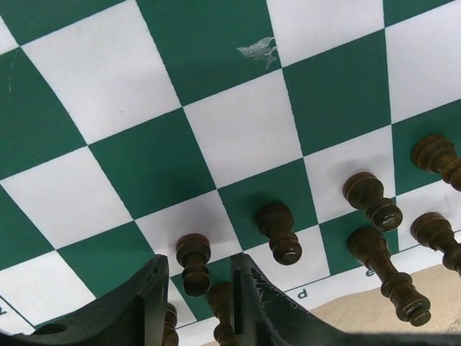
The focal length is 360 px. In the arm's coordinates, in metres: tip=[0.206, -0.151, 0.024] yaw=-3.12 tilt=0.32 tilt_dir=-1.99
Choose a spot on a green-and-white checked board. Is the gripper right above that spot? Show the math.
Green-and-white checked board: at (92, 127)
Spot straight below the gripper: (204, 259)
Gap right in the image: about -0.038 m
Gap up in the image: about 0.056 m
Image right, in the arm's axes = (cos(yaw), sin(yaw)) = (cos(-3.12), sin(-3.12)) = (-1.000, -0.022)
Image up, in the arm's axes = (-sin(yaw), cos(yaw)) = (0.022, -1.000)
Move = gap right * image right + gap up * image up = -0.038 * (-1.000, -0.022) + 0.056 * (0.022, -1.000) = (0.039, -0.055) m
New position = tip + move = (0.206, -0.151) + (0.039, -0.055) = (0.245, -0.206) m
Length of the move = sqrt(0.039^2 + (-0.055)^2) = 0.067 m
Lined up (within 0.02 m)? 0.067 >= 0.02, so no
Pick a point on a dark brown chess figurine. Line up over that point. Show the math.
Dark brown chess figurine: at (430, 229)
Spot straight below the gripper: (204, 259)
Gap right in the image: about 0.105 m
Gap up in the image: about 0.003 m
Image right, in the arm's axes = (cos(yaw), sin(yaw)) = (cos(-3.12), sin(-3.12)) = (-1.000, -0.022)
Image up, in the arm's axes = (-sin(yaw), cos(yaw)) = (0.022, -1.000)
Move = gap right * image right + gap up * image up = 0.105 * (-1.000, -0.022) + 0.003 * (0.022, -1.000) = (-0.105, -0.005) m
New position = tip + move = (0.206, -0.151) + (-0.105, -0.005) = (0.101, -0.156) m
Length of the move = sqrt((-0.105)^2 + (-0.005)^2) = 0.105 m
Lined up to begin with (within 0.02 m)? 0.105 >= 0.02, so no
